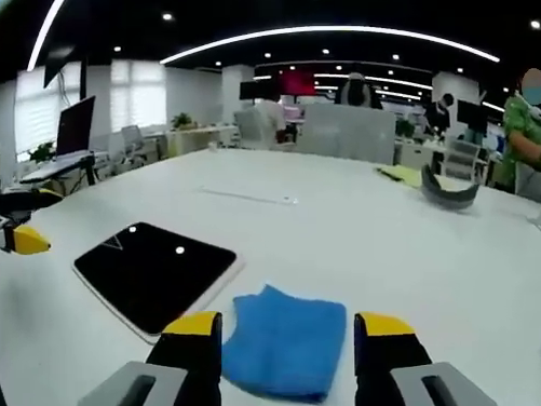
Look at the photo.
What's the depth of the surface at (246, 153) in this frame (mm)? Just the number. 1066
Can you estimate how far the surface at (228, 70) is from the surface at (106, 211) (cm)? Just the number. 632.5
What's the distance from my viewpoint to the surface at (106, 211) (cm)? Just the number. 44.5
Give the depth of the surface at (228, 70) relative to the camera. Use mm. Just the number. 5495
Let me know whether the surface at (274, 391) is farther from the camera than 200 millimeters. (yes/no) no
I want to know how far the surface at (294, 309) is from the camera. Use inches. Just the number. 7.0
